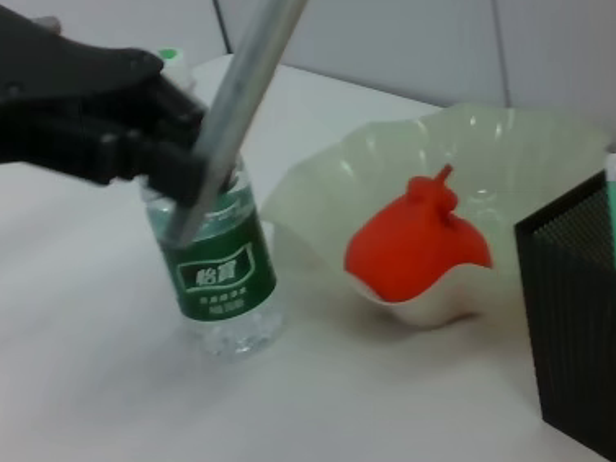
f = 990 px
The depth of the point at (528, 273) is 42.5 cm.
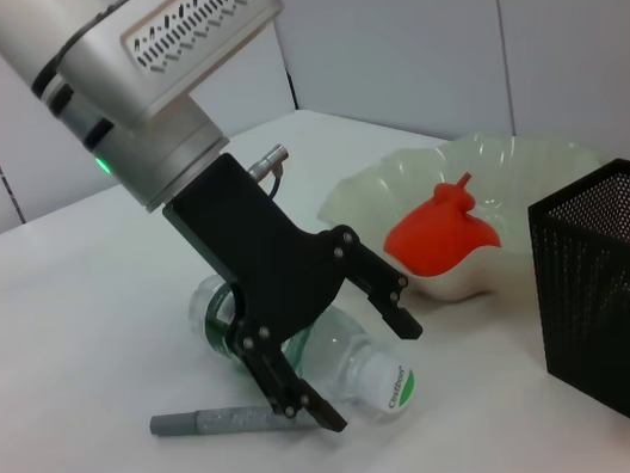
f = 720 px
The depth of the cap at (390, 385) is 39.9 cm.
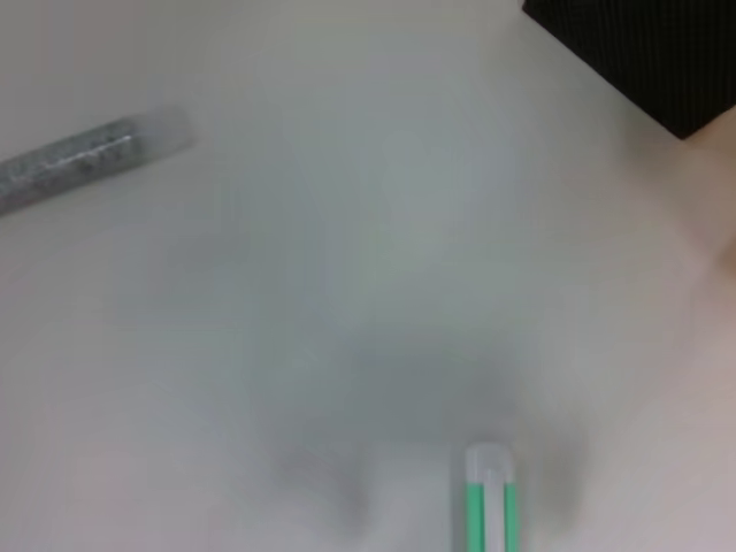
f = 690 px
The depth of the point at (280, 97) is 23.5 cm.
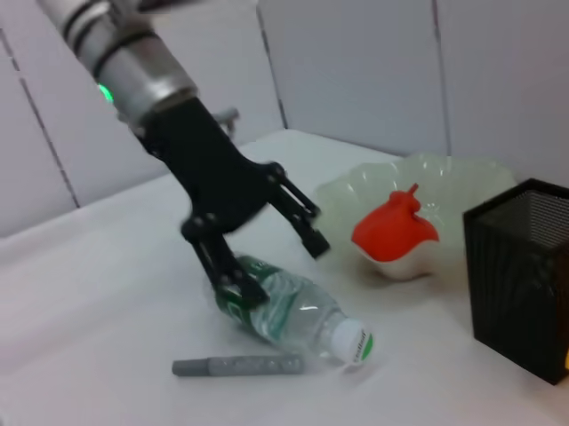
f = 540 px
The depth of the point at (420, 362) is 41.1 cm.
